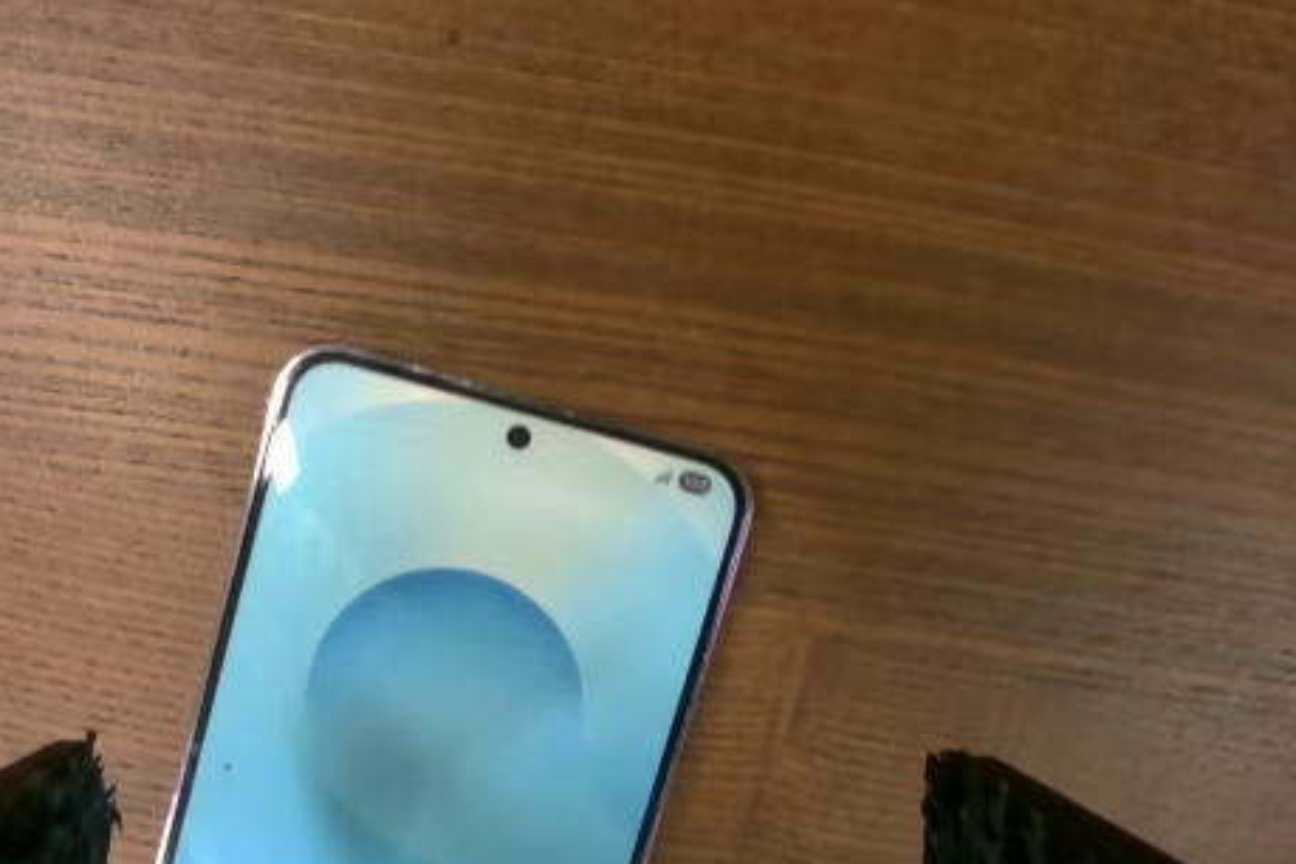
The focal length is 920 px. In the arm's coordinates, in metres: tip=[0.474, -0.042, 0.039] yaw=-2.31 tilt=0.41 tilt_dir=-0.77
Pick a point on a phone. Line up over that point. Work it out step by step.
Phone: pixel (492, 543)
Going straight down, the gripper lands at: (525, 690)
Gap right in the image ≈ -0.005 m
Gap up in the image ≈ 0.021 m
Image right, in the arm's axes = (cos(yaw), sin(yaw)) = (cos(-2.31), sin(-2.31)) = (-0.674, -0.739)
Image up, in the arm's axes = (-sin(yaw), cos(yaw)) = (0.739, -0.674)
Move = gap right × image right + gap up × image up = -0.005 × (-0.674, -0.739) + 0.021 × (0.739, -0.674) = (0.019, -0.010) m
New position = tip + move = (0.474, -0.042) + (0.019, -0.010) = (0.493, -0.052) m
Length of the move = √(0.019² + (-0.010)²) = 0.021 m
Lined up already (within 0.02 m)? 0.021 ≥ 0.02, so no
